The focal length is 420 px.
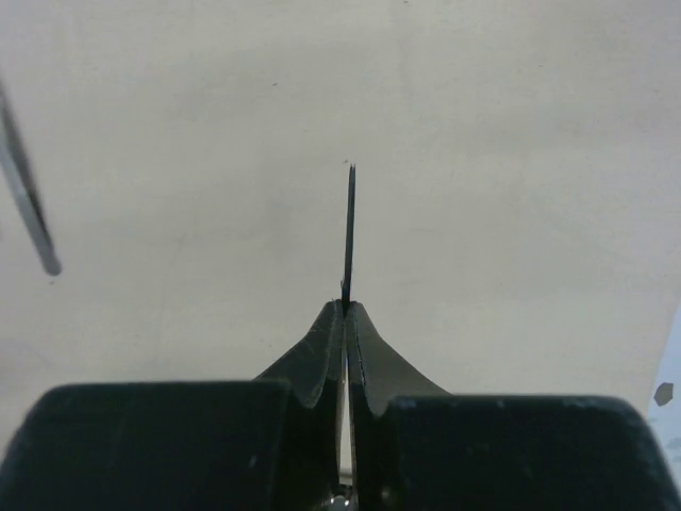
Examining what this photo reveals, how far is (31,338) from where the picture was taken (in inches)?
11.92

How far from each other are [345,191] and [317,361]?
16.6 centimetres

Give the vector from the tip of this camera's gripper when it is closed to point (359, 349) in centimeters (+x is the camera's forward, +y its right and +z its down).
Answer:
(-5.2, 0.4, 0.2)

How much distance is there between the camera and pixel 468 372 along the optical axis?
0.290 metres

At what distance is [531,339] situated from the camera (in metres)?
0.276

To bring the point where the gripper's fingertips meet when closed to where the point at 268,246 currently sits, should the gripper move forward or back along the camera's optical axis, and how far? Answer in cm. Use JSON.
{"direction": "forward", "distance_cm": 11.2}

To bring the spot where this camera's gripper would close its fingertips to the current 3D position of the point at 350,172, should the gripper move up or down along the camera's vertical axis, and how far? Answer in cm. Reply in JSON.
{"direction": "up", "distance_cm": 6.8}

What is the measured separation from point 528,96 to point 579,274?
0.112m

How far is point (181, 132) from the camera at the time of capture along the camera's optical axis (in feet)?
0.778

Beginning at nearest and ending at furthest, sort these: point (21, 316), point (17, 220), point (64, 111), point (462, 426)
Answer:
point (462, 426), point (64, 111), point (17, 220), point (21, 316)

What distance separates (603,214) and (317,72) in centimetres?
18.1

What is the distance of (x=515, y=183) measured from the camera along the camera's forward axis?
236mm

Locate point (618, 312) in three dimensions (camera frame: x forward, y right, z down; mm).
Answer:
(265, 173, 32)

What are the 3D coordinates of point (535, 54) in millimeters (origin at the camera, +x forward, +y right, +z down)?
(210, 95, -105)

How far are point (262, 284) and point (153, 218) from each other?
0.078 m

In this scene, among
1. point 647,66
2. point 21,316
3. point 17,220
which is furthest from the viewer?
point 21,316

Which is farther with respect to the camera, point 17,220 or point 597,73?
point 17,220

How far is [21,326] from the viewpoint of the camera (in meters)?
0.299

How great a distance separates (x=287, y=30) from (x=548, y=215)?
0.176 meters

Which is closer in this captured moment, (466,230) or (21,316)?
(466,230)

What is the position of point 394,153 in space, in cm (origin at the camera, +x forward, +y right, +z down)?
(23.4, 2.5, -6.1)

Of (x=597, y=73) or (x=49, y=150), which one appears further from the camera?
(x=49, y=150)

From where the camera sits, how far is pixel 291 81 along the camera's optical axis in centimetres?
22.3

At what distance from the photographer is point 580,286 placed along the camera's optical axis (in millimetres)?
259

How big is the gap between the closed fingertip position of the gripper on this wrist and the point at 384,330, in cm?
13.6

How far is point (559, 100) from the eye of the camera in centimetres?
21.8

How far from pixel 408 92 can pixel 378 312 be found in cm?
13.5
